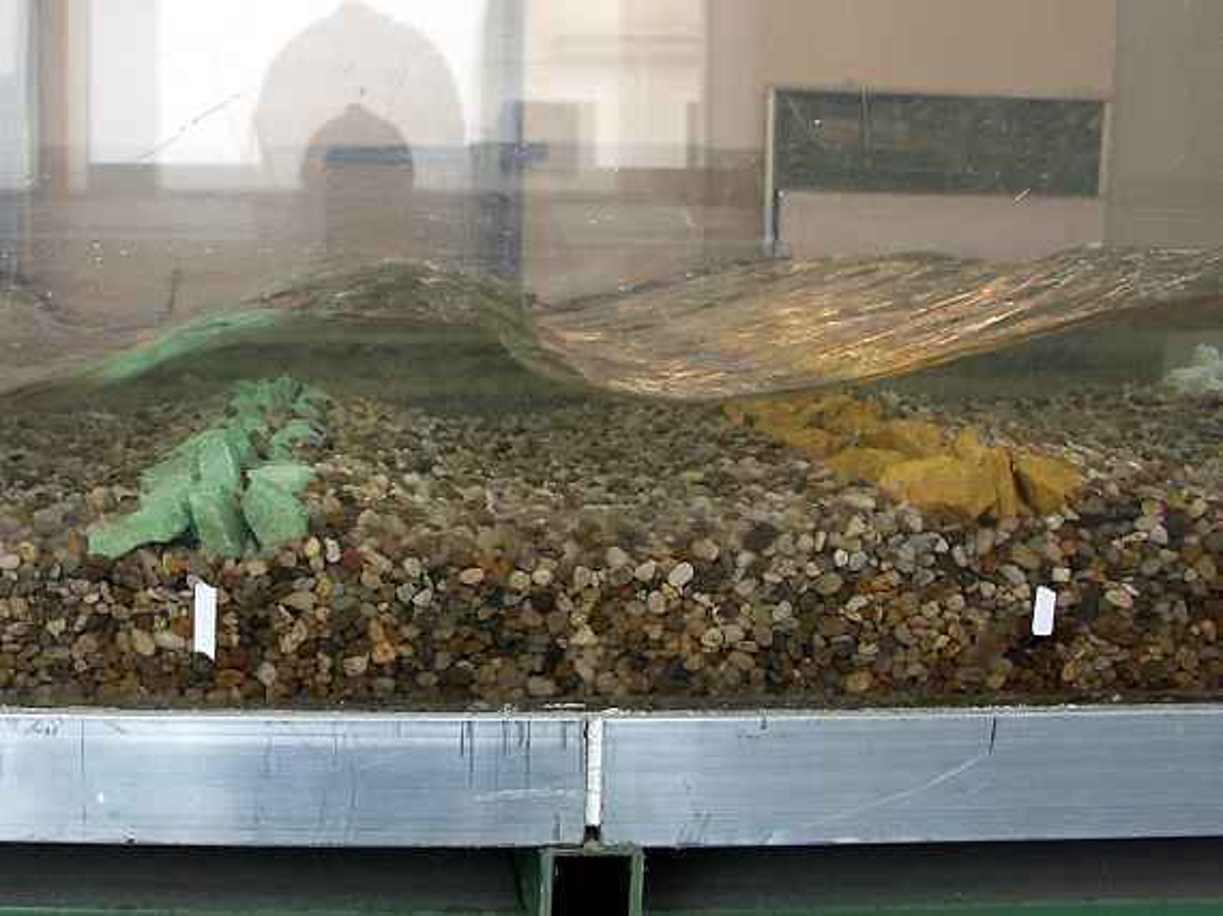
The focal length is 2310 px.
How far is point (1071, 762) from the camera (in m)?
1.475
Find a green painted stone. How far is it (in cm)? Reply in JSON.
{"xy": [142, 526], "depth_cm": 148.8}
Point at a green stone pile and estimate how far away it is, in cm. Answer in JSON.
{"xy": [230, 479], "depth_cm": 151.4}
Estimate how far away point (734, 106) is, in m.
1.655
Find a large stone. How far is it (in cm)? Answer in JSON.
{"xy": [942, 485], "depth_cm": 155.0}
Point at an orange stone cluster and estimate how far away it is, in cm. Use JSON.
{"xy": [915, 455], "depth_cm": 156.1}
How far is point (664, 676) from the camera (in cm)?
151.6
